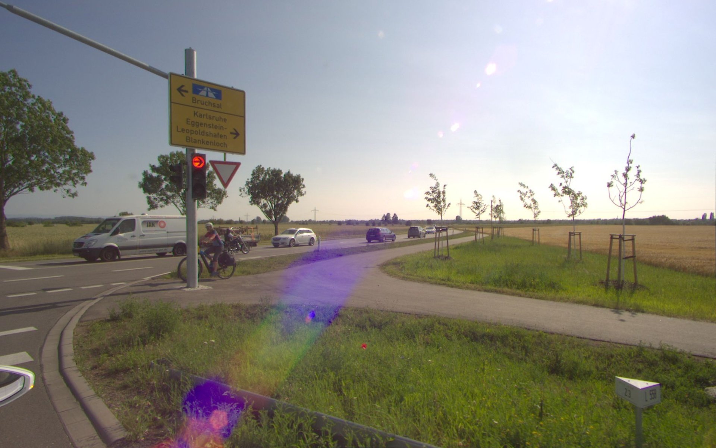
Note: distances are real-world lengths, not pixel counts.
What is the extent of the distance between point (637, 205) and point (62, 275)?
1961 cm

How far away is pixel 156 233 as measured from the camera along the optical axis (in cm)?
1982

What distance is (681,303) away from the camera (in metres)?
9.91

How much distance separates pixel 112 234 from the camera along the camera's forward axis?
59.1 ft

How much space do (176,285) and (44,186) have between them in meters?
30.4

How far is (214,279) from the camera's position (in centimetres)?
1162

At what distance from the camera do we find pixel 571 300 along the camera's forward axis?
974cm

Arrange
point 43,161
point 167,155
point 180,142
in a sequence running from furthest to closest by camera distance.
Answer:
point 167,155, point 43,161, point 180,142

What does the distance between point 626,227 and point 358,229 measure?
64.2 metres

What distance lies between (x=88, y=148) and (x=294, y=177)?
2358 centimetres

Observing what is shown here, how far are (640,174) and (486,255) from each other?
13.2m

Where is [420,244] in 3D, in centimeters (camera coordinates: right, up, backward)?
(592, -129, -3514)

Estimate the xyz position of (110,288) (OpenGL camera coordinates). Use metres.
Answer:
(-6.41, -1.41, -9.46)

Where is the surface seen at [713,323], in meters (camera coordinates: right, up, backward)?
(7.75, -1.94, -7.99)

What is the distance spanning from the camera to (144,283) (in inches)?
398

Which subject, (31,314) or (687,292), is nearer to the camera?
(31,314)

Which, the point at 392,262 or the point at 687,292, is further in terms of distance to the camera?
the point at 392,262

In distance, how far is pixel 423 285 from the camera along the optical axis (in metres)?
11.8

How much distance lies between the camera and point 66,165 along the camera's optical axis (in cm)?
2873

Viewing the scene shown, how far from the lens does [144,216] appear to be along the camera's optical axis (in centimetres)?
1939

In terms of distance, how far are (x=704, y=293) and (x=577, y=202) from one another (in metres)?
10.2

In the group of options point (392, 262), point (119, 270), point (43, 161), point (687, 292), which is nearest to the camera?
point (687, 292)
